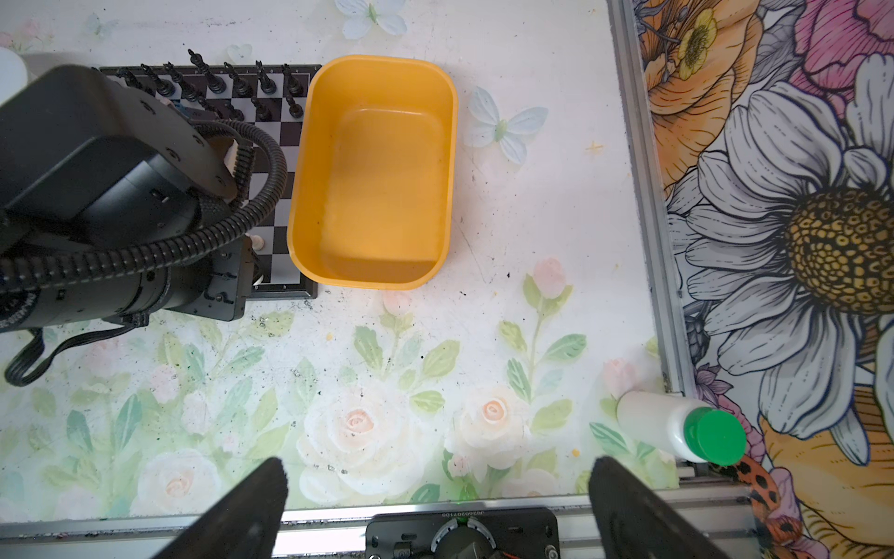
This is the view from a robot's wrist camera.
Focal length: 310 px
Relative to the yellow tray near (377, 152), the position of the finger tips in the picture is lower.
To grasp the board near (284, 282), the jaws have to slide left.
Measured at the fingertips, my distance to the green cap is 275 millimetres.
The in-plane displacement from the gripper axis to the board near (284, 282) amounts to 170 millimetres to the left and 61 millimetres down.
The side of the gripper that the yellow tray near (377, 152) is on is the left.
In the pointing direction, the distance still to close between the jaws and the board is 263 millimetres.
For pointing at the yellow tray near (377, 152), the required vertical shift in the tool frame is up.
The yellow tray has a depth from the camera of 397 millimetres.
